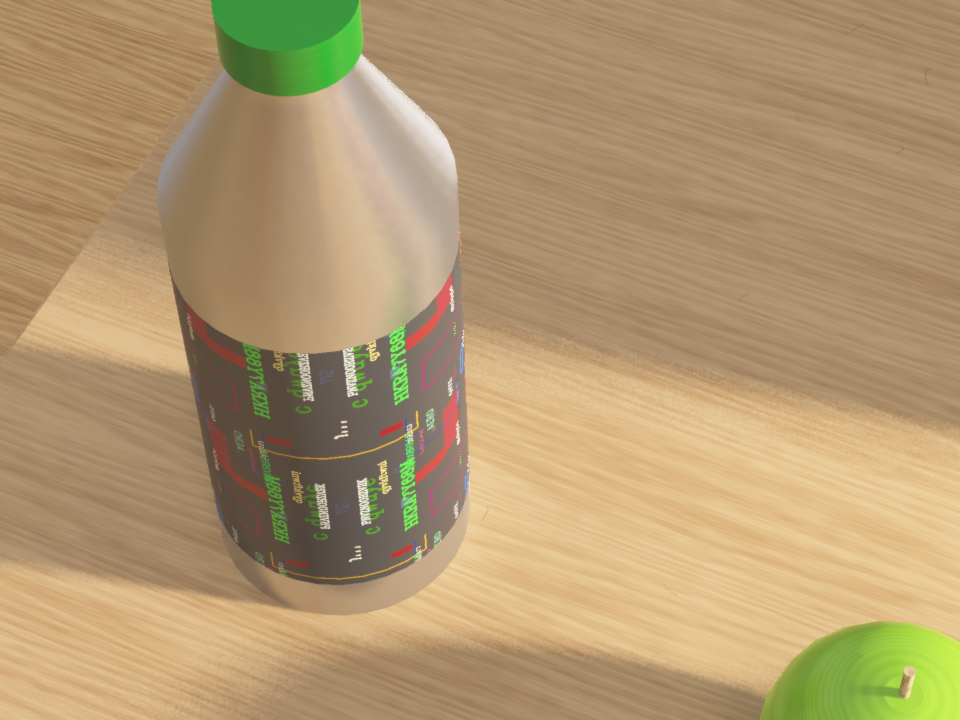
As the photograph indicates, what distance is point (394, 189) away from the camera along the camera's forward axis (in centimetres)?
50.0

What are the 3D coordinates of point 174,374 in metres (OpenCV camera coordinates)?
(-0.084, 0.004, 0.652)

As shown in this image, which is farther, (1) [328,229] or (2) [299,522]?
(2) [299,522]

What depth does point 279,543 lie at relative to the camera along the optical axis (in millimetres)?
582

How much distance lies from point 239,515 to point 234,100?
13.3cm

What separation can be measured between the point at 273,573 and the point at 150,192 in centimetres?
14.8

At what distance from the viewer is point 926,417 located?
0.639 meters

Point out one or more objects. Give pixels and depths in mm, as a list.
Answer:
- bottle [321, 311]: 504 mm

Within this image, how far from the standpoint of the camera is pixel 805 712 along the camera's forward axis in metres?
0.530

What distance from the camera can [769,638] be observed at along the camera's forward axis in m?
0.598

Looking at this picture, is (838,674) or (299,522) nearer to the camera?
(838,674)

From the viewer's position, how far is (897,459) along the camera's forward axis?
0.631m

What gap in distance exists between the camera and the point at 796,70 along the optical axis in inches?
28.24

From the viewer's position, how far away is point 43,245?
159.6cm

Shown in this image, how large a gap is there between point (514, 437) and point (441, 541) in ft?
0.160

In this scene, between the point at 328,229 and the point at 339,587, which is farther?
the point at 339,587

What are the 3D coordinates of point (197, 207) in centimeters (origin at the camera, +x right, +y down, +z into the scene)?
(-6.0, -3.3, 50.3)

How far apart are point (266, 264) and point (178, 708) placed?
144mm
